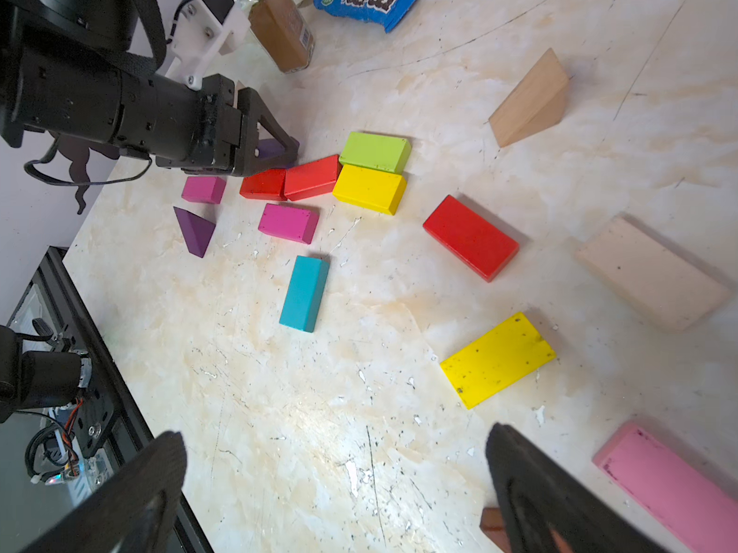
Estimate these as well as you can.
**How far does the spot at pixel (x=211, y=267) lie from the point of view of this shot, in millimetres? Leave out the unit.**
351

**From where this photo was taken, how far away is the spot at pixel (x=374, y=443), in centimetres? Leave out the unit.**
24.0

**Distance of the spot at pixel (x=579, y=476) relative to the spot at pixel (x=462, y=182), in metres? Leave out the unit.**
0.193

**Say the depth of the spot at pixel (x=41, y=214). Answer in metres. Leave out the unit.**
0.510

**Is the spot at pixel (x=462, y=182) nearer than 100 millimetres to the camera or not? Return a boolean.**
False

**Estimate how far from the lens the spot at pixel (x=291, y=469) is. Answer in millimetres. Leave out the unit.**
259

